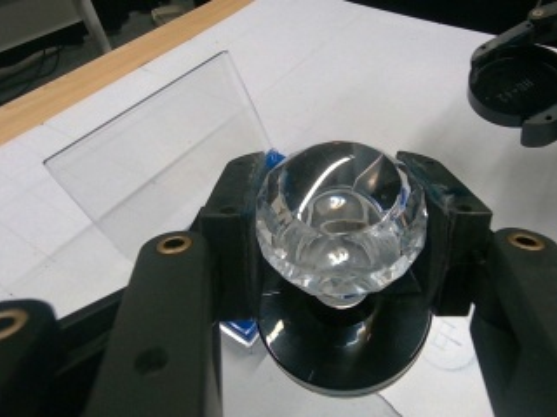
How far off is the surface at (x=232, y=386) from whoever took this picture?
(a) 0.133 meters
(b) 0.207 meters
b
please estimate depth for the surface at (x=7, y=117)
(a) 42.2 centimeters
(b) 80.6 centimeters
a
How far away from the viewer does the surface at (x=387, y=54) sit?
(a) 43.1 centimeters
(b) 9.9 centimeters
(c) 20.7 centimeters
a
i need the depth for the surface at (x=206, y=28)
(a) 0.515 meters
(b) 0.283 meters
a
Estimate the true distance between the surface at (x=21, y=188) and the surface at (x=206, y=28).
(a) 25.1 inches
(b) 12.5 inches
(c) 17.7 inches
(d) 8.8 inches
b
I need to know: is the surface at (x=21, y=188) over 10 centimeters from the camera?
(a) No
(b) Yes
b
